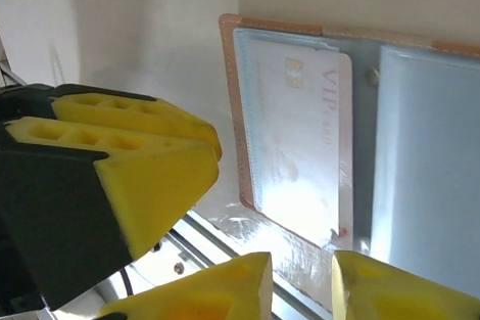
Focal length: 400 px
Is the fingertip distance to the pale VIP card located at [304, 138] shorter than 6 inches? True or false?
true
